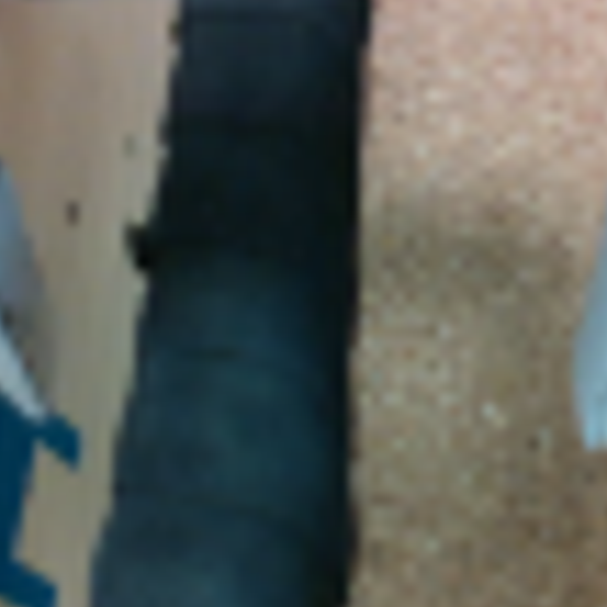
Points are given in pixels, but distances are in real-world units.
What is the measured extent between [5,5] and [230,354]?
0.401 feet

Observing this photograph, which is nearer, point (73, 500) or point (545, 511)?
point (73, 500)

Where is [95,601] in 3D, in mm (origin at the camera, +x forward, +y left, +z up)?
(131, 23, -33)

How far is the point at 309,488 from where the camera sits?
0.449ft

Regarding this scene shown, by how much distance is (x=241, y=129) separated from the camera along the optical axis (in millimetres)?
159

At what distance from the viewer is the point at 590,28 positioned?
350 millimetres

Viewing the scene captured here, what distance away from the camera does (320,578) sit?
13.3 centimetres

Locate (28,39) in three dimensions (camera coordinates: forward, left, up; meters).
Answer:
(0.242, 0.055, 0.052)

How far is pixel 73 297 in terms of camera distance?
0.807ft

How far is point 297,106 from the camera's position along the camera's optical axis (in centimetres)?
16.1

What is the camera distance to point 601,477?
280mm

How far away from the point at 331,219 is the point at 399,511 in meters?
0.149

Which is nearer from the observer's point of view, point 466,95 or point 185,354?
point 185,354

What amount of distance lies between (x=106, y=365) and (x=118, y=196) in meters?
0.040

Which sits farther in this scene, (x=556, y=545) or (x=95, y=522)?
(x=556, y=545)

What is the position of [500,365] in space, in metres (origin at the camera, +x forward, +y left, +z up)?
(0.304, -0.051, -0.016)

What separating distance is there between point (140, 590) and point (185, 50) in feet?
0.261

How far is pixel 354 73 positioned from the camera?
17.5 cm

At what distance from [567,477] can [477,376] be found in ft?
0.121

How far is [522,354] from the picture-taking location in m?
0.303

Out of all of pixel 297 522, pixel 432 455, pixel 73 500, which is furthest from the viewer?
pixel 432 455

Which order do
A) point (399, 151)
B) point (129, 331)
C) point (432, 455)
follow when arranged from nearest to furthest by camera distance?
point (129, 331)
point (432, 455)
point (399, 151)
